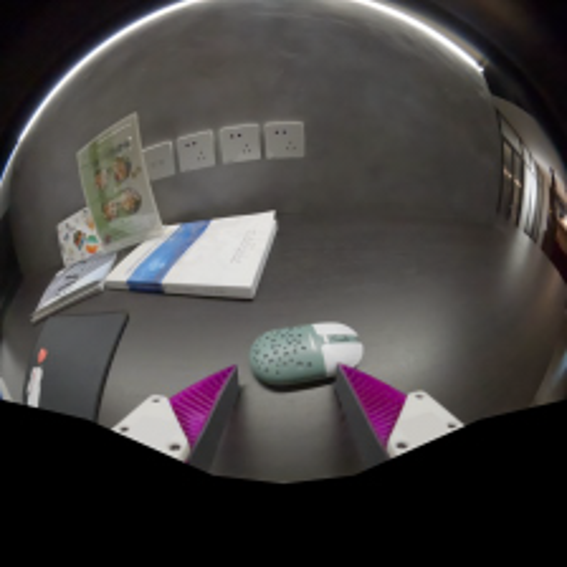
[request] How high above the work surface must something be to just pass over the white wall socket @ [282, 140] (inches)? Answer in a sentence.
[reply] It reaches 9.1 inches.
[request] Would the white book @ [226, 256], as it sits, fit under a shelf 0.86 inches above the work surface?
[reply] No
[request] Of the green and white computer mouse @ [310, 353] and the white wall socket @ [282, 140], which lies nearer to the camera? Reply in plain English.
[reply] The green and white computer mouse, by the look of it.
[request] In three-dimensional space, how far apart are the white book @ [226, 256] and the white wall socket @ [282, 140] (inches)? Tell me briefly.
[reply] Around 12.1 inches.
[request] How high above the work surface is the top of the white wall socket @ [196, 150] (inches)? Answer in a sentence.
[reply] Its top is 9.1 inches up.
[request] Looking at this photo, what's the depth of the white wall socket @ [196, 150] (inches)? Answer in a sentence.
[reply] That's 16.2 inches.
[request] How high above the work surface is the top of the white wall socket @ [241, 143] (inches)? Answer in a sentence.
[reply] It reaches 9.1 inches.
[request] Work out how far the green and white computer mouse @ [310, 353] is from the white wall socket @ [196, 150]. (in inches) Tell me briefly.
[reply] Just about 19.0 inches.
